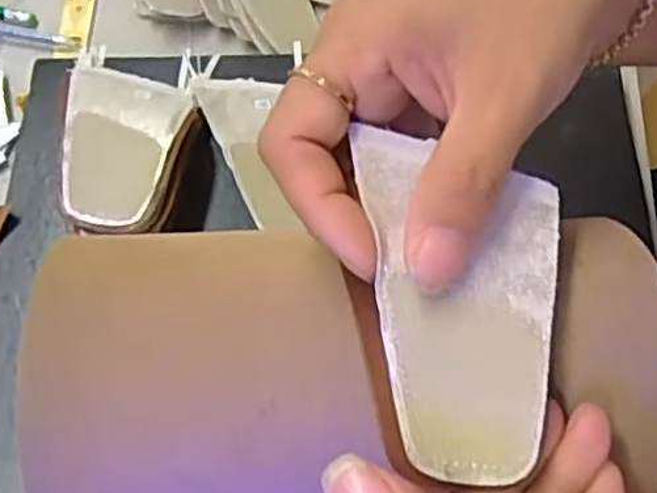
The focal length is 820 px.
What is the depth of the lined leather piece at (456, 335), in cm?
21.7
